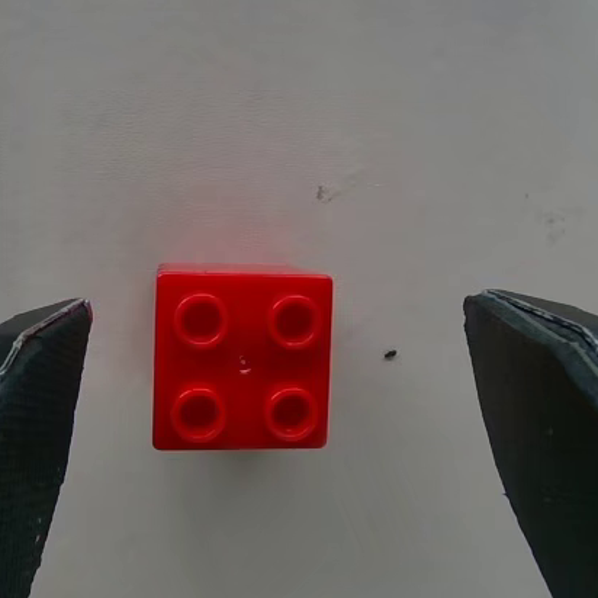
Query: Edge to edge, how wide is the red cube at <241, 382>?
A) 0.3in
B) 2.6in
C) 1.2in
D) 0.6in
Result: C
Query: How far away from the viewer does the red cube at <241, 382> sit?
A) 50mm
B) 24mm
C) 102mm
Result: C
